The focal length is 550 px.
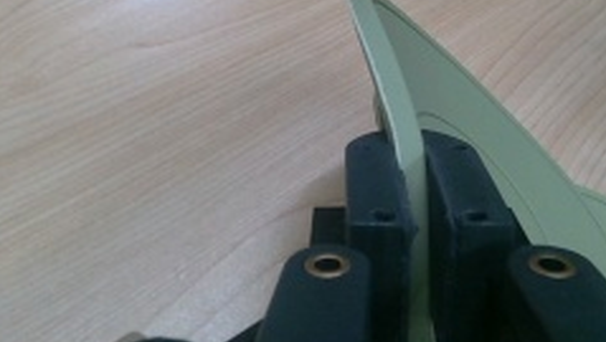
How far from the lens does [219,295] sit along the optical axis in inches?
7.29

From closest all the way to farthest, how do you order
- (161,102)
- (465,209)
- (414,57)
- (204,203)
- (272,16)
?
(465,209) → (414,57) → (204,203) → (161,102) → (272,16)

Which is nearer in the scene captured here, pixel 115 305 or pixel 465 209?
pixel 465 209

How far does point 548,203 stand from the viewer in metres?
0.161

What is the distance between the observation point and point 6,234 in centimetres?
18.6

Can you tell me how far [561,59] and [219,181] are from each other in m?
0.188

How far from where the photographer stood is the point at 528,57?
0.271 m

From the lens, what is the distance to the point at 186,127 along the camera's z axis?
0.218 m

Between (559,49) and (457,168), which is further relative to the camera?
(559,49)

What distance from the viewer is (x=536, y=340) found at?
0.062 meters

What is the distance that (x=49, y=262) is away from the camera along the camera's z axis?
18.3cm

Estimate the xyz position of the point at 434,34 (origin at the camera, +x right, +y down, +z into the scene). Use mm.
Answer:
(66, -69, 269)

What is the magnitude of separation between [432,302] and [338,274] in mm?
23

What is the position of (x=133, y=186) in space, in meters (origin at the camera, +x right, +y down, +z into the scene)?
(-0.060, 0.005, 0.201)

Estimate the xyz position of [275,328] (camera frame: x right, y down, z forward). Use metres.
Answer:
(-0.003, 0.018, 0.063)

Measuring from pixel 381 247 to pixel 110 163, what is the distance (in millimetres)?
150

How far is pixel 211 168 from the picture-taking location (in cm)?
21.0

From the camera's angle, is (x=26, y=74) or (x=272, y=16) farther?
(x=272, y=16)

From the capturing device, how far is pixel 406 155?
0.098 m

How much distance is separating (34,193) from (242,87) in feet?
0.286

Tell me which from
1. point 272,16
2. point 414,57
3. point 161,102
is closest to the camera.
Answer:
point 414,57

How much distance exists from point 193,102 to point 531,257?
17.4 cm
